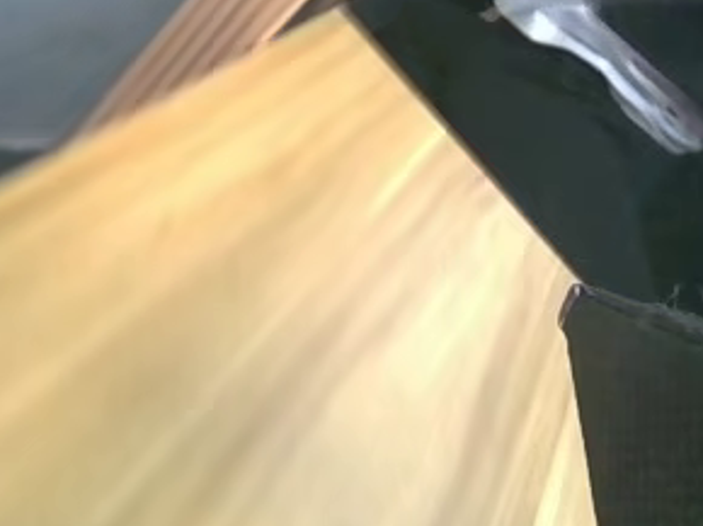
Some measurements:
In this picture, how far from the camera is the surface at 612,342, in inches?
4.2 in.
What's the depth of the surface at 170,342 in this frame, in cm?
35.6 cm.
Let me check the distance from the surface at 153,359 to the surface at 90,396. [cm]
3.2 cm.
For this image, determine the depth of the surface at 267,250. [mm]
421 mm.
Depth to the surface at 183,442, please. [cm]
32.9 cm.
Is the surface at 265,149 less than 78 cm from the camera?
Yes.
